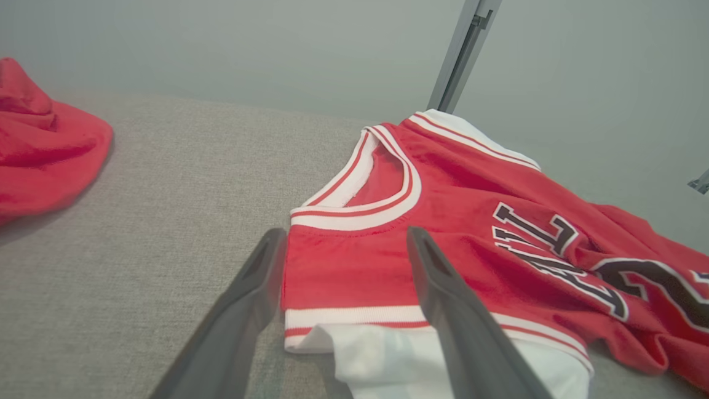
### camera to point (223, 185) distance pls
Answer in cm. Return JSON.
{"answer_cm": 22.0}

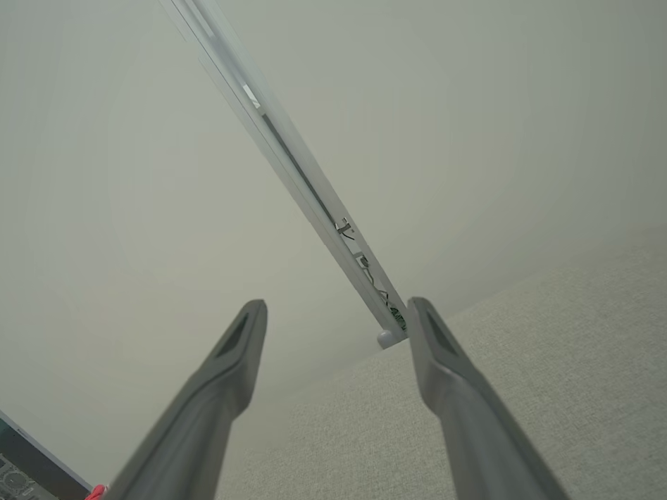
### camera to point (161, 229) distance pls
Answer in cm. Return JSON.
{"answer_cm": 70.4}

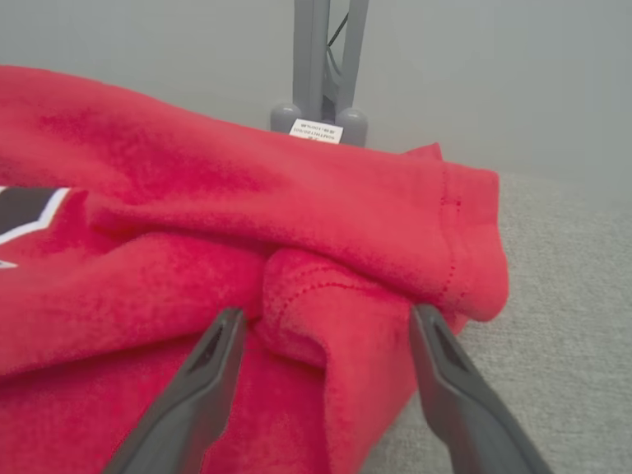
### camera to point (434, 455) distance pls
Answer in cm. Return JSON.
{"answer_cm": 10.1}

